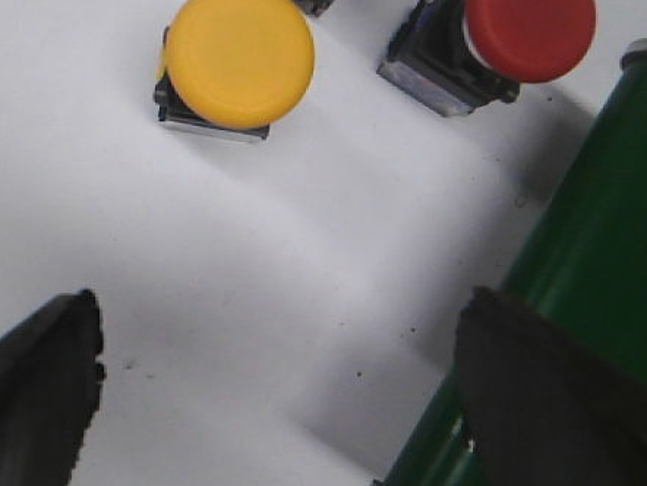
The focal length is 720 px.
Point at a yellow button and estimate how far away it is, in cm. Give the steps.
Position in the image: (239, 43)
Endpoints: (183, 100), (297, 8)
Span in pixels = √((297 − 183)² + (100 − 8)²) = 146 px
Physical span ≈ 3.9 cm
Depth = focal length × physical span ÷ span in pixels = 720 × 3.9 ÷ 146 = 19.2 cm
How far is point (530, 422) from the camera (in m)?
0.097
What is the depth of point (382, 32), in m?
0.272
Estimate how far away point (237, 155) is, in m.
0.259
